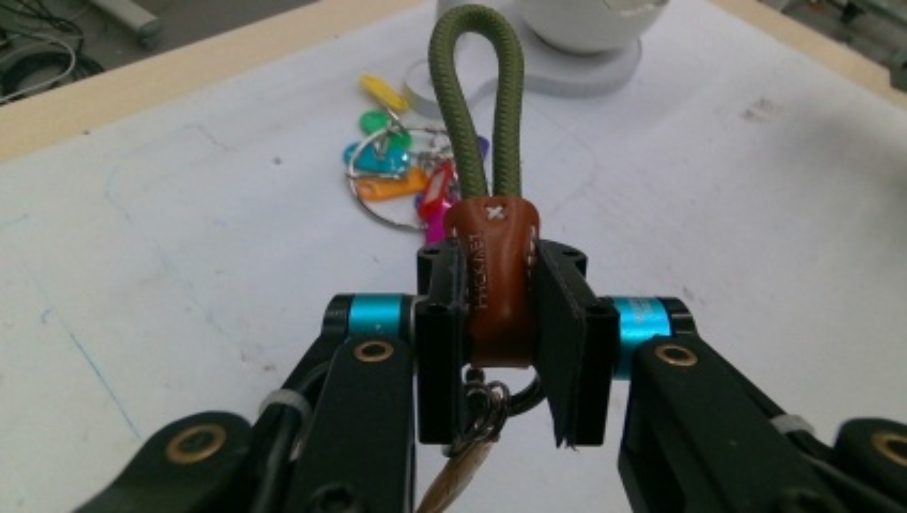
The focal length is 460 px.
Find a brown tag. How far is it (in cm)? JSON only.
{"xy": [488, 221], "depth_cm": 10.6}
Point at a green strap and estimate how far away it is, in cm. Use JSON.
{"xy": [508, 52], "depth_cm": 12.8}
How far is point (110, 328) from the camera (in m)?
0.232
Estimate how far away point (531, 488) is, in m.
0.220
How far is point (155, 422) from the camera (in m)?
0.212
